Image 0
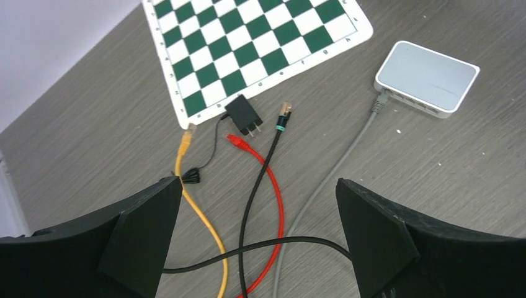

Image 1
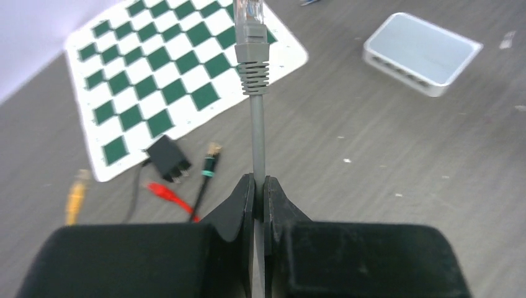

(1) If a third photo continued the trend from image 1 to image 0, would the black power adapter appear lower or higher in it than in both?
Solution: higher
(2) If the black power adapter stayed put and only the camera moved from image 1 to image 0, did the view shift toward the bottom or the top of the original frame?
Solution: the bottom
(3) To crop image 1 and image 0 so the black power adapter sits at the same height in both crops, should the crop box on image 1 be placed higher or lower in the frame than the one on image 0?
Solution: lower
